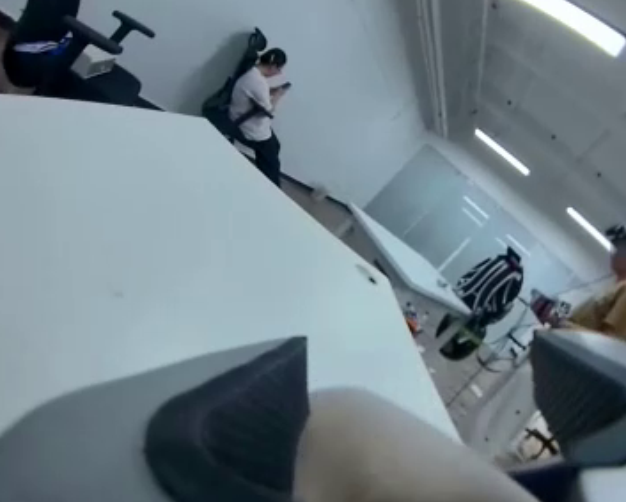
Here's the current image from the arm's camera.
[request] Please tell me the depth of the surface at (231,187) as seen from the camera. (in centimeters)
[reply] approx. 44.5 cm
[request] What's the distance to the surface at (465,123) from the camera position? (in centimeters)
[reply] approx. 411.9 cm
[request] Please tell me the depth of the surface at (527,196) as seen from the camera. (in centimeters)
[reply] approx. 349.8 cm
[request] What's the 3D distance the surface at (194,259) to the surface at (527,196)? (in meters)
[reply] approx. 5.020 m
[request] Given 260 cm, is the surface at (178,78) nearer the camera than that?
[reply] yes
